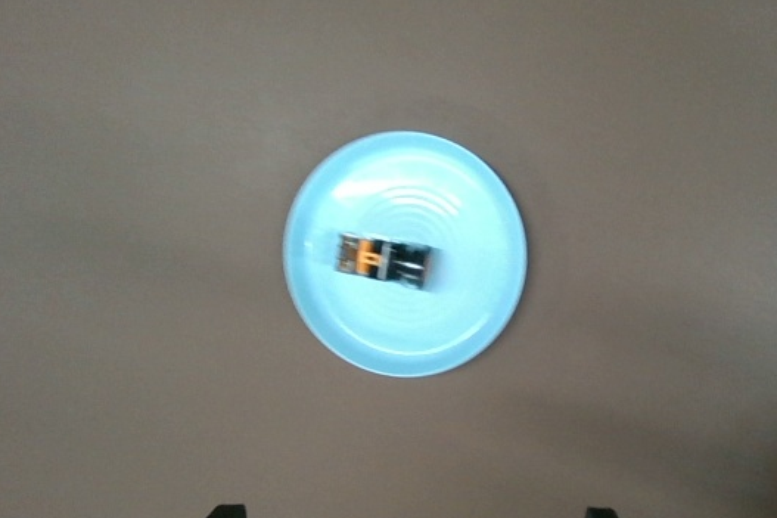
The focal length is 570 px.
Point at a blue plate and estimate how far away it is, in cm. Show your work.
Location: (398, 186)
Opposite edges: (404, 132), (404, 375)
Size in the image = 375 - 132 = 243 px
Physical size ≈ 18.5 cm
Depth = focal length * physical size / size in the image = 570 * 18.5 / 243 = 43.4 cm
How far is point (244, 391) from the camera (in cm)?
48.5
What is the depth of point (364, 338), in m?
0.46
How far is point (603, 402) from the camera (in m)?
0.45
